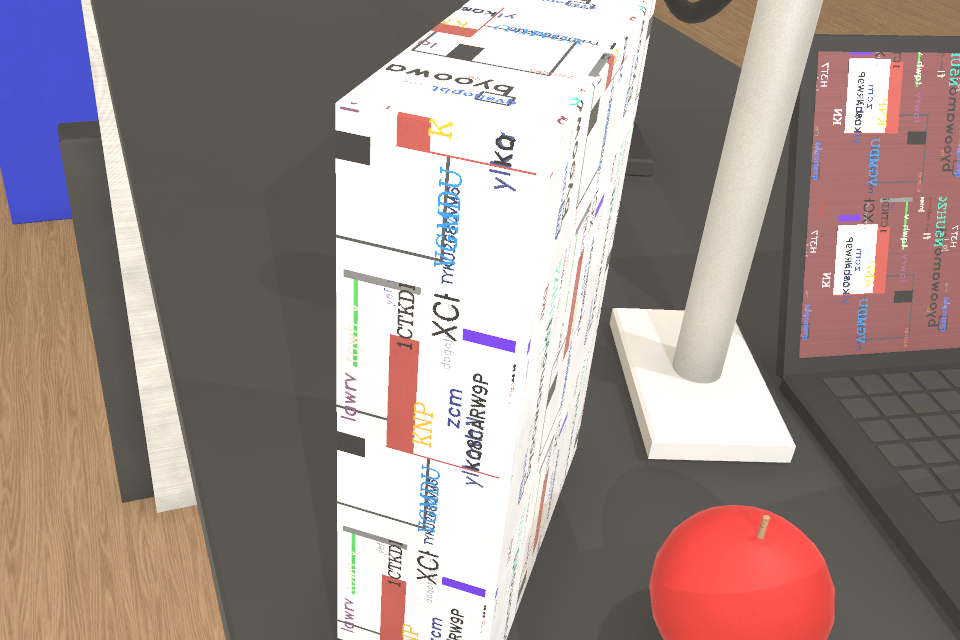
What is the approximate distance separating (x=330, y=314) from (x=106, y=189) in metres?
0.857

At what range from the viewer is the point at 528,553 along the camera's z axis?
39.5 centimetres

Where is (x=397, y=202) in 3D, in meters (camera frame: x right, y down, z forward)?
(-0.022, -0.032, 0.259)

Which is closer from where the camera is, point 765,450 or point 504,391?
point 504,391

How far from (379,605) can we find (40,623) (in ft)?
4.136

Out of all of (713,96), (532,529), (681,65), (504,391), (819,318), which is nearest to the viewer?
(504,391)

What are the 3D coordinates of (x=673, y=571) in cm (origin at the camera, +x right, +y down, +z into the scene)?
(7.4, 9.6, 36.6)

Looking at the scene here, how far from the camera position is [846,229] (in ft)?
1.750

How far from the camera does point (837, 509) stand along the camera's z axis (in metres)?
0.472

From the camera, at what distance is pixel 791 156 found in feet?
1.717

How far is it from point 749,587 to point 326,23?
859 millimetres

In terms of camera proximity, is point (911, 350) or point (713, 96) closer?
point (911, 350)

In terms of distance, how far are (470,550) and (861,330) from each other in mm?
325

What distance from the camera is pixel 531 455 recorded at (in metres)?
0.332

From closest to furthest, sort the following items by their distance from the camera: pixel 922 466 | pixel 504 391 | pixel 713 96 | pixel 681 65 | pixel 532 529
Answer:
1. pixel 504 391
2. pixel 532 529
3. pixel 922 466
4. pixel 713 96
5. pixel 681 65

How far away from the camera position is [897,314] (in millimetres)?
551

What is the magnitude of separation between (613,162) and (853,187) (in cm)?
23.0

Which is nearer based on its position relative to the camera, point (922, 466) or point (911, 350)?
point (922, 466)

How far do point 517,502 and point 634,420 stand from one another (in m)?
0.204

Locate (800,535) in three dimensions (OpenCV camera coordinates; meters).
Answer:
(0.123, 0.083, 0.370)

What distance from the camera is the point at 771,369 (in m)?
0.568

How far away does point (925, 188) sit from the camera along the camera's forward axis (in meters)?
0.539

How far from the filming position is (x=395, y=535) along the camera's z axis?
327mm
